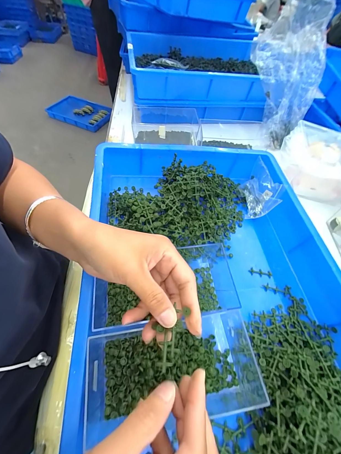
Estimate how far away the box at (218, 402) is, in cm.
25.9
